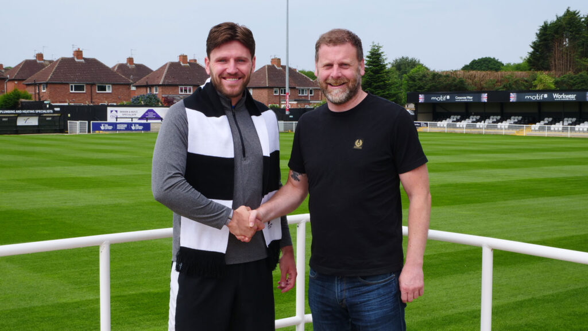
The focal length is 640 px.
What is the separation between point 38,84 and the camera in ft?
236

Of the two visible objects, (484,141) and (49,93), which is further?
(49,93)

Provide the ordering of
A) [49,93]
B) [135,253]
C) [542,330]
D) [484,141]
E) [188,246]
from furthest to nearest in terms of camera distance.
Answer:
[49,93] → [484,141] → [135,253] → [542,330] → [188,246]

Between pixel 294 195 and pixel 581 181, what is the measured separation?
15.3m

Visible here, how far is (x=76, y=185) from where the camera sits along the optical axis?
1520cm

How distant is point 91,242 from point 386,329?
145cm

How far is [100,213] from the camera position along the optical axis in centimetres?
1126

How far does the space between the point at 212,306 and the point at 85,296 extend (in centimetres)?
404

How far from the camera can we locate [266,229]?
3.06 meters

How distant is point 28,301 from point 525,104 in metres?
53.9

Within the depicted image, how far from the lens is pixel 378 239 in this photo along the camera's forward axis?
2.91 meters

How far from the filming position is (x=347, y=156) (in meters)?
2.91

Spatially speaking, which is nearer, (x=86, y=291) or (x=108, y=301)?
(x=108, y=301)

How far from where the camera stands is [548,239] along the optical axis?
30.3 feet

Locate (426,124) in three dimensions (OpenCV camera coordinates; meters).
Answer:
(11.44, -3.50, 55.12)

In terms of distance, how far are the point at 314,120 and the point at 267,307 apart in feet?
3.06

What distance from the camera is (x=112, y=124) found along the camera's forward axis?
43.0 metres

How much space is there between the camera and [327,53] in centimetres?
302

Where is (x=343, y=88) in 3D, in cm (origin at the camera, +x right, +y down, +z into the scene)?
(23, -36, 297)

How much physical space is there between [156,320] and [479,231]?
18.9 ft

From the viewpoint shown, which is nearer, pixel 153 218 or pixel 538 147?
pixel 153 218

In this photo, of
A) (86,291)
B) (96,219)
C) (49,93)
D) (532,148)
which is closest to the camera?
(86,291)

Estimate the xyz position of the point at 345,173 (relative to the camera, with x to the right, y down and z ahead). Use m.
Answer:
(0.24, 0.04, 2.91)
